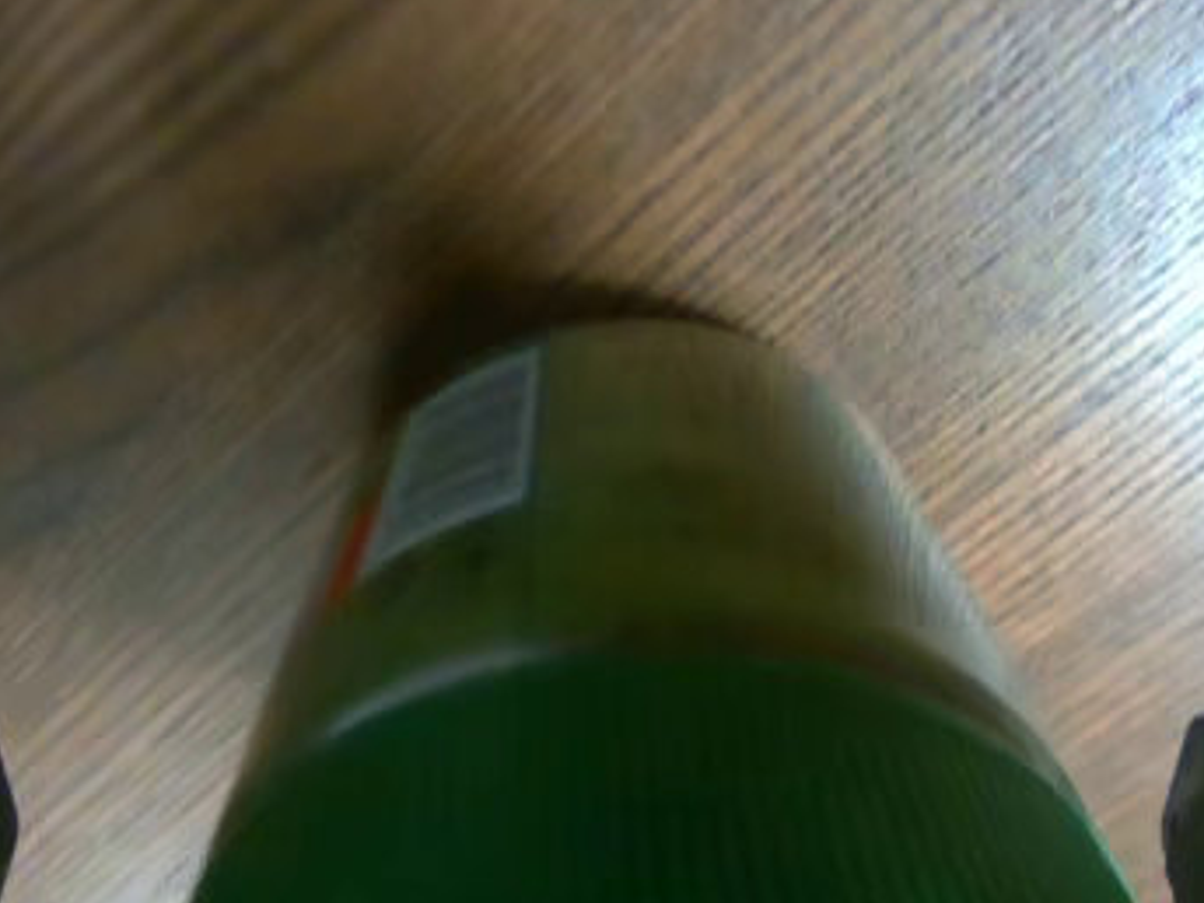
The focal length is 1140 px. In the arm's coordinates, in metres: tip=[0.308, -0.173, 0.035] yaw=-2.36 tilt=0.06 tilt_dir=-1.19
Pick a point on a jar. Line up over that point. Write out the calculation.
Jar: at (645, 642)
Where the gripper would land: (587, 519)
Gap right in the image ≈ 0.003 m
Gap up in the image ≈ 0.028 m, after correcting for the viewing angle (in raw pixels, the point is below the landing spot)
Image right, in the arm's axes = (cos(yaw), sin(yaw)) = (cos(-2.36), sin(-2.36)) = (-0.710, -0.704)
Image up, in the arm's axes = (-sin(yaw), cos(yaw)) = (0.704, -0.710)
Move = gap right × image right + gap up × image up = 0.003 × (-0.710, -0.704) + 0.028 × (0.704, -0.710) = (0.018, -0.022) m
New position = tip + move = (0.308, -0.173) + (0.018, -0.022) = (0.326, -0.195) m
Distance to move = √(0.018² + (-0.022)²) = 0.028 m
Lined up already (within 0.02 m)? 0.028 ≥ 0.02, so no
